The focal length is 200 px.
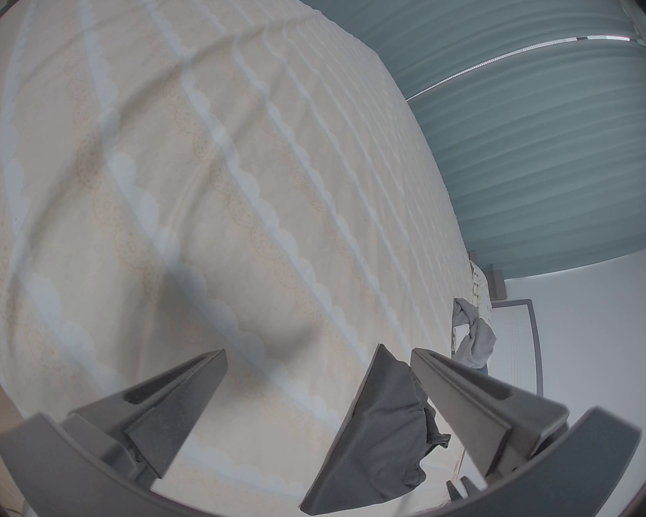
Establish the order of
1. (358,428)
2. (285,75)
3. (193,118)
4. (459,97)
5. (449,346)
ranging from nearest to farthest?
(193,118) → (358,428) → (285,75) → (449,346) → (459,97)

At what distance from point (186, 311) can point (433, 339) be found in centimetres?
46.4

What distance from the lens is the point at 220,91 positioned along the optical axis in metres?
0.129

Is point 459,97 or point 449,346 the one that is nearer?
point 449,346

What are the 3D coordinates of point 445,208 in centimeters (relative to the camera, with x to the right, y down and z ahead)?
(55.9, -22.5, 81.8)

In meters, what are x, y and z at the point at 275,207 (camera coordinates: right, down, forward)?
(-0.039, -0.042, 0.158)

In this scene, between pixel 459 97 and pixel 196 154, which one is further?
pixel 459 97

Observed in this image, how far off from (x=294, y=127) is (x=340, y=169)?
0.246ft

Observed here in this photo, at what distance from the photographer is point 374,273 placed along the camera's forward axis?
0.815 ft

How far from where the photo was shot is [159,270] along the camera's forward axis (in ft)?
0.297

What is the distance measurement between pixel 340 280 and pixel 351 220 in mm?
76

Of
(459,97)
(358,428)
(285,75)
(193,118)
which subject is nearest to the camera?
(193,118)

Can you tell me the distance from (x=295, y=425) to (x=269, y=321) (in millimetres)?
90

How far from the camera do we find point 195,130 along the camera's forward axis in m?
0.114

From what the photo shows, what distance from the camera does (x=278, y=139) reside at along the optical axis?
171mm

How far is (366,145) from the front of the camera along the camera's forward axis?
308 millimetres

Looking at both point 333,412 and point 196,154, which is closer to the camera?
point 196,154

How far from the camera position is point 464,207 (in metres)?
1.312

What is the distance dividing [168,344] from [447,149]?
5.272 feet

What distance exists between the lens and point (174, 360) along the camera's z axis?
86 mm

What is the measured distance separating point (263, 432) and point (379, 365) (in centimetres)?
14.4

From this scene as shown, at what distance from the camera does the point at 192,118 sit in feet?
0.367

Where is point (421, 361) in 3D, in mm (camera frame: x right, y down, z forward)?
(46, 47, 81)
